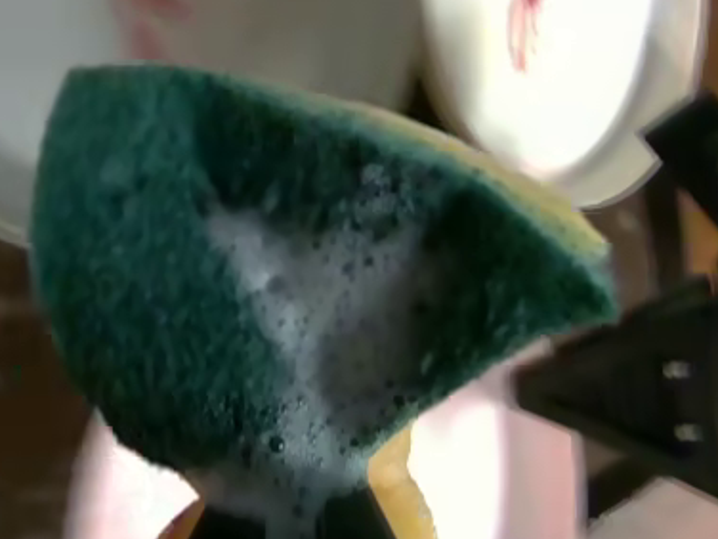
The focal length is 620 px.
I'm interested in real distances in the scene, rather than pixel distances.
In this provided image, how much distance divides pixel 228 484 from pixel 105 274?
0.097 feet

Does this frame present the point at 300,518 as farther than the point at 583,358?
No

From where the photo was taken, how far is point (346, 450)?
0.08m

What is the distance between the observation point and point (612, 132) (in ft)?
1.04

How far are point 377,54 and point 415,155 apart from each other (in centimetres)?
17.9

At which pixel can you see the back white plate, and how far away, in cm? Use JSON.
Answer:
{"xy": [564, 41], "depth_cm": 29.4}

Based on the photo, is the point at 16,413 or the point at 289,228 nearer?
the point at 289,228

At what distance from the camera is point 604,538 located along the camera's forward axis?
1.069 ft

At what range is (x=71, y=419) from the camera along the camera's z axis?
0.17m

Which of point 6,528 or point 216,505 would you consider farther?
point 6,528

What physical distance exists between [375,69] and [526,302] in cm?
18.1

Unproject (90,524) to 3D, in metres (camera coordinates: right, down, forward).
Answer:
(-0.079, 0.075, 0.176)

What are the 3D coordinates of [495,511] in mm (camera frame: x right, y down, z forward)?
(55, 98, 261)

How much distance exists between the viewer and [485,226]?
0.07m

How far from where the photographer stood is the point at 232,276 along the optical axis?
0.07 meters

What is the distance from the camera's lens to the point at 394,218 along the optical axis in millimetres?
74

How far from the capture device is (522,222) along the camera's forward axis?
0.07 meters

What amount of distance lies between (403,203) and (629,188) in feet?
0.83
